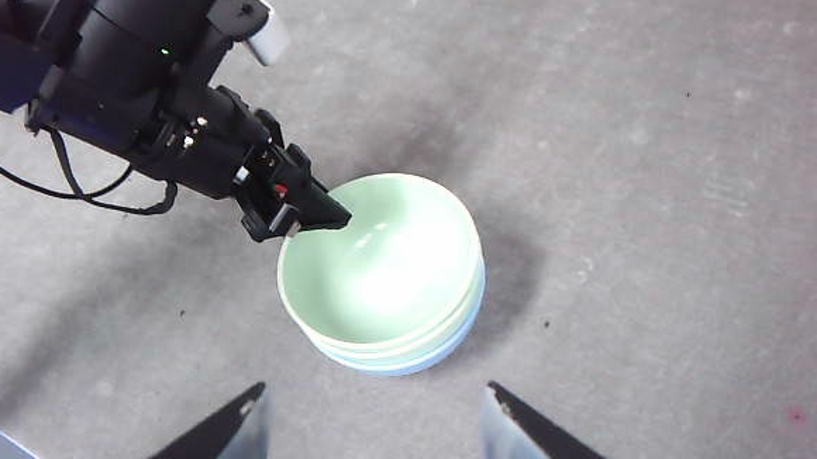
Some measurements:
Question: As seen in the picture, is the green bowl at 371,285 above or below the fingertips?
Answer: above

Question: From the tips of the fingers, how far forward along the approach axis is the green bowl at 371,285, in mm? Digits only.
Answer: 317

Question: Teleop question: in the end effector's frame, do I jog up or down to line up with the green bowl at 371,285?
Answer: down

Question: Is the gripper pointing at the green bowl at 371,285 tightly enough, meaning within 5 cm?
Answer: no

